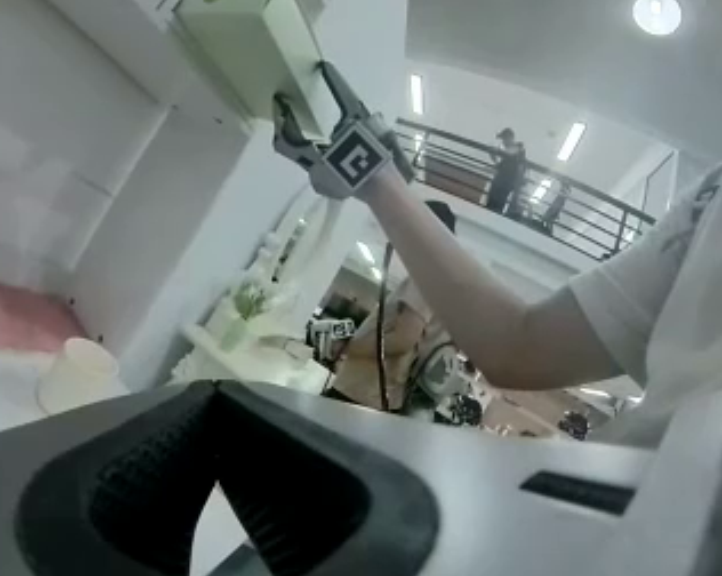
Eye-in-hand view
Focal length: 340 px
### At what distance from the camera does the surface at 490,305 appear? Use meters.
around 0.406 m

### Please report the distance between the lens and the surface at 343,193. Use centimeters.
around 36.3 cm

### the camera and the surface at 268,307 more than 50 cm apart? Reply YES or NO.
YES

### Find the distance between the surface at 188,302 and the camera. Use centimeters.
around 102.0 cm

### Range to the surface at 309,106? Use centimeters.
around 41.4 cm

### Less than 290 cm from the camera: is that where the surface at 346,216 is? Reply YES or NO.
YES

